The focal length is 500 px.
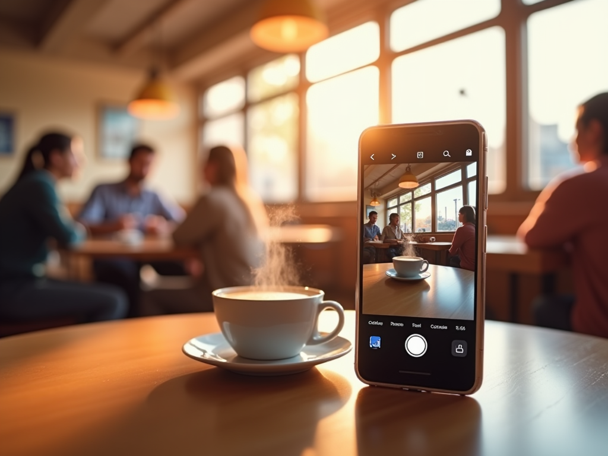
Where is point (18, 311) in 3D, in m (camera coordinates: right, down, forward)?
(-1.06, 0.31, 1.87)

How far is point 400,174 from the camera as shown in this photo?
54 centimetres

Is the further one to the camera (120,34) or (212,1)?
(120,34)

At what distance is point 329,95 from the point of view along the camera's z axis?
216 inches

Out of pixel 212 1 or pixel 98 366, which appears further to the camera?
pixel 212 1

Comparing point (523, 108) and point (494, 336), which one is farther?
point (523, 108)

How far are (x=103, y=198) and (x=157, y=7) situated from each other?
274cm

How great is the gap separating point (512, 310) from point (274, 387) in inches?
82.3

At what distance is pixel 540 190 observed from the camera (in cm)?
358

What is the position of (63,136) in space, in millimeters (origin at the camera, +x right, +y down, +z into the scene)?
(-1186, -452, 2482)

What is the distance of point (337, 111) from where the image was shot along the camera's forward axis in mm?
5371

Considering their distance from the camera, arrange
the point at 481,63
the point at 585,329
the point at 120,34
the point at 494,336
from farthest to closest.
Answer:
1. the point at 120,34
2. the point at 481,63
3. the point at 585,329
4. the point at 494,336

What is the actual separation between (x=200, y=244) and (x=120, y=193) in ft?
6.39

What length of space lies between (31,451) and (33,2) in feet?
21.0

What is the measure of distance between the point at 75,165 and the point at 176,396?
2.36 metres

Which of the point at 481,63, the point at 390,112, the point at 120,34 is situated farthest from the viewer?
the point at 120,34

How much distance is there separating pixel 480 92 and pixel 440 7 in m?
0.91

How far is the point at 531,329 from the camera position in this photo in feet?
2.69

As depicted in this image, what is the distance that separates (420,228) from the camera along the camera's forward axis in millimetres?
520

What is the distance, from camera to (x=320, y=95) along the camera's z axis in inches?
220

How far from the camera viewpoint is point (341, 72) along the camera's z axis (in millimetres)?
5262

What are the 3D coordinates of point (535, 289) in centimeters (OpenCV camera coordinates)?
(151, 40, 330)

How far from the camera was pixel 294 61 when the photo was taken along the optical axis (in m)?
5.95
